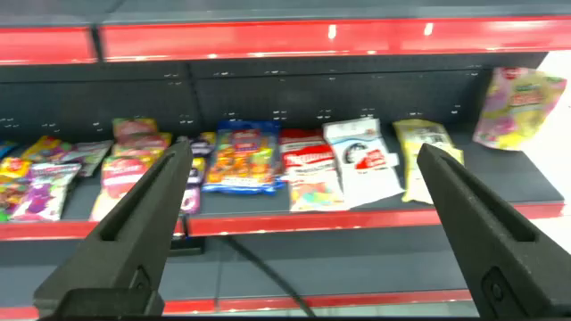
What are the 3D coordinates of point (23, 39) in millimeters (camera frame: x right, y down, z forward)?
(-304, -146, 341)

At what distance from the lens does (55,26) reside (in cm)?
33.6

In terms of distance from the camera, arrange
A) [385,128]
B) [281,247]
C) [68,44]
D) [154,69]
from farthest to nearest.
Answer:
[281,247], [385,128], [154,69], [68,44]

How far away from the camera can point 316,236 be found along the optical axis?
3.296 feet

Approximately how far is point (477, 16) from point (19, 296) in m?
1.27

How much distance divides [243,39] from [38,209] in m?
0.61

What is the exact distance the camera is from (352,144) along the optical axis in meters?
0.70

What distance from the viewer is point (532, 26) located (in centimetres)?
34.7

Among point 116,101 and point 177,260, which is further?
point 177,260

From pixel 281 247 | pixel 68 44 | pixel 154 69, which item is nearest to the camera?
pixel 68 44

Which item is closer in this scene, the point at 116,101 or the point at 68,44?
the point at 68,44

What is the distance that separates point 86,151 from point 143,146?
167 mm

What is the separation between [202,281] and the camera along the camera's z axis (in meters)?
0.91

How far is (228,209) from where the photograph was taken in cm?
62.7

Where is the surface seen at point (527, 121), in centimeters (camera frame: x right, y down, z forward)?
(59.9, -10.8, 72.3)

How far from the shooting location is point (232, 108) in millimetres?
766

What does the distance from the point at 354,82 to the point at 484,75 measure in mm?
326

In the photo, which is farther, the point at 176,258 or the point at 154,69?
the point at 176,258

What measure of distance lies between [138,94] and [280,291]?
685 mm

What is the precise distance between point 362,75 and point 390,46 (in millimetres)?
383

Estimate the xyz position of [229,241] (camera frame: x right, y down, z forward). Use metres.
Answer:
(-0.187, 0.256, 0.989)

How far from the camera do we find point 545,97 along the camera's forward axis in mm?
700

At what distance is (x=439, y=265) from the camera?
95.6 centimetres
